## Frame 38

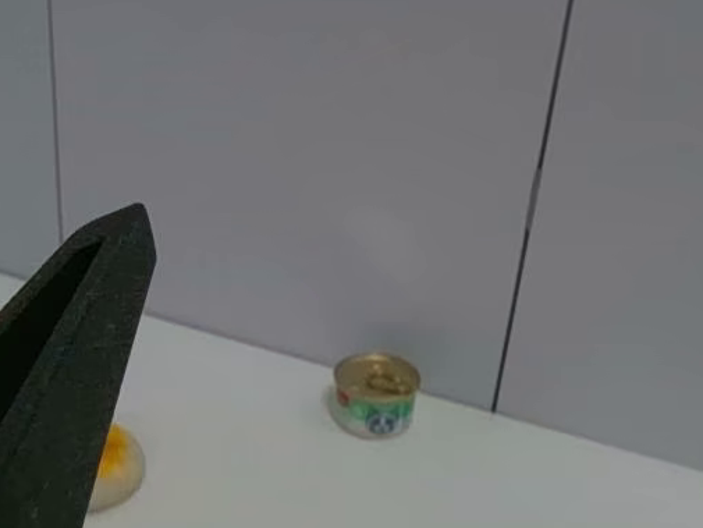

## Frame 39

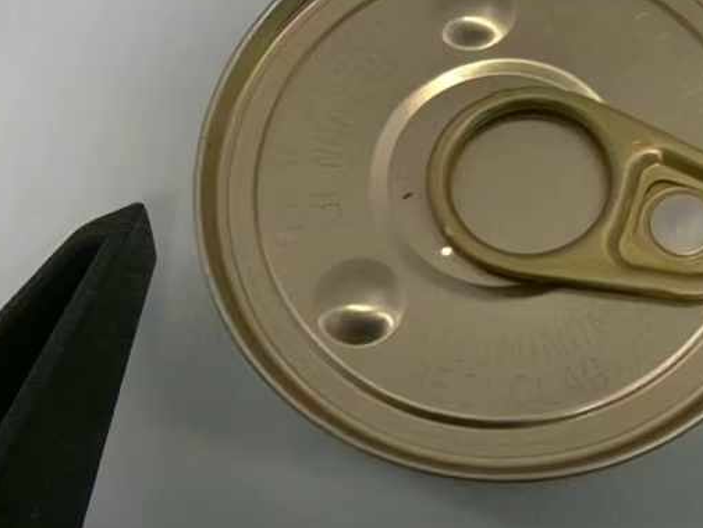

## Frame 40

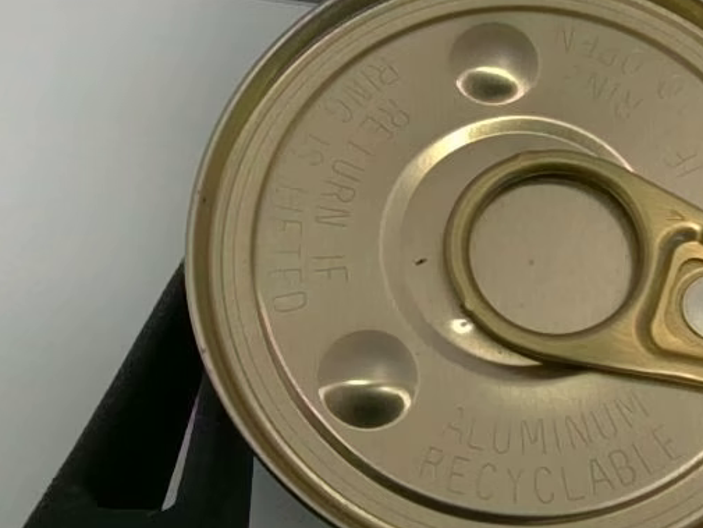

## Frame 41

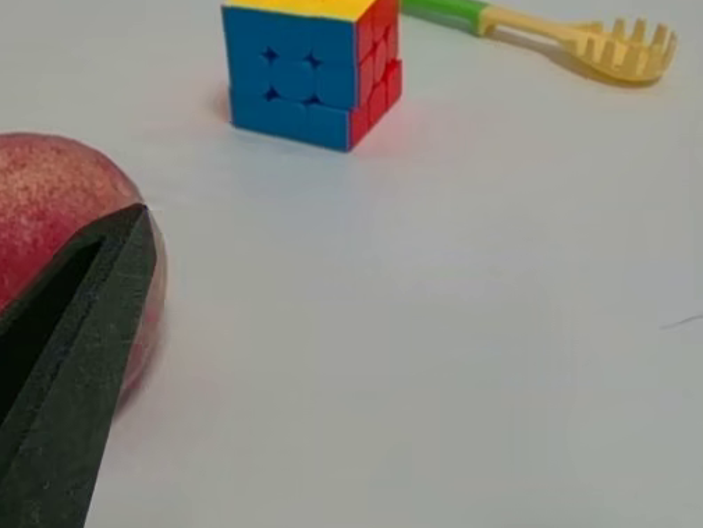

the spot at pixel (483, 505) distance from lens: 227 mm
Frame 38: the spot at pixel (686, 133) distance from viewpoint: 567 mm
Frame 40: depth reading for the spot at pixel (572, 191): 91 mm
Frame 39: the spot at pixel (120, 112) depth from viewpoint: 160 mm
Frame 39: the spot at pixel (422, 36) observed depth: 111 mm
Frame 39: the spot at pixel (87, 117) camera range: 161 mm
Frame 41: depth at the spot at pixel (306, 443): 245 mm
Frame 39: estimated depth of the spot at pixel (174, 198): 153 mm
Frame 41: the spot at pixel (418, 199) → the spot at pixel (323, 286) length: 61 mm
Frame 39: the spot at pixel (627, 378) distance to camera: 99 mm
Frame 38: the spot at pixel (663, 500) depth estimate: 637 mm
